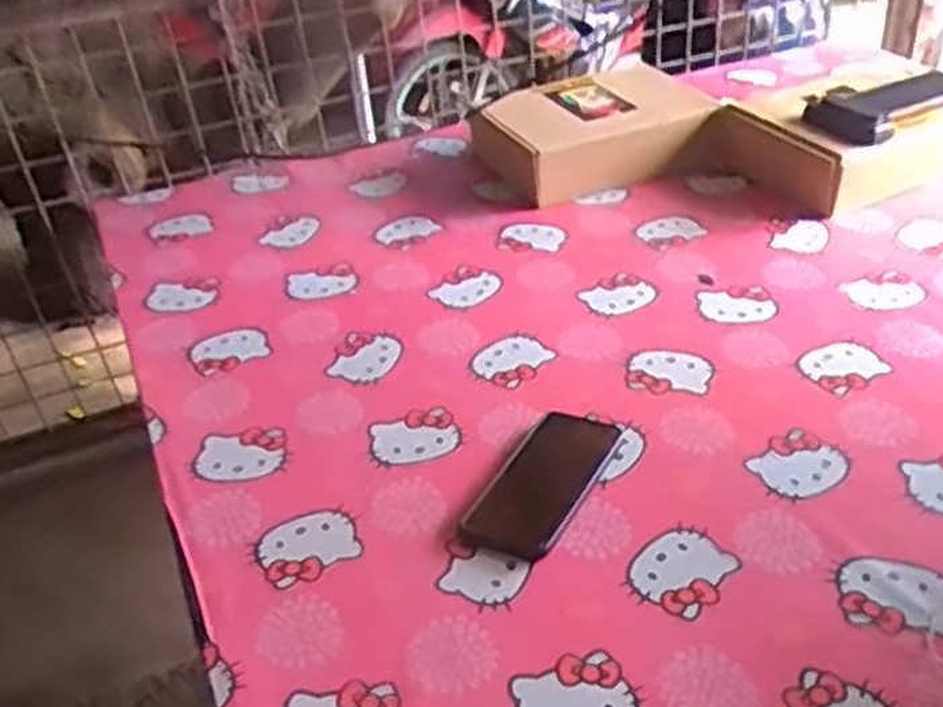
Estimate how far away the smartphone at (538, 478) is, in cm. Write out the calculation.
Edge pixels: (585, 417), (494, 553)
Actual size parallel to the image plane ≈ 13.5 cm
Size in pixels = √((585 − 494)² + (553 − 417)²) = 164 px
Focal length ≈ 970 px
Depth = focal length × actual size / size in pixels = 970 × 13.5 / 164 = 79.8 cm
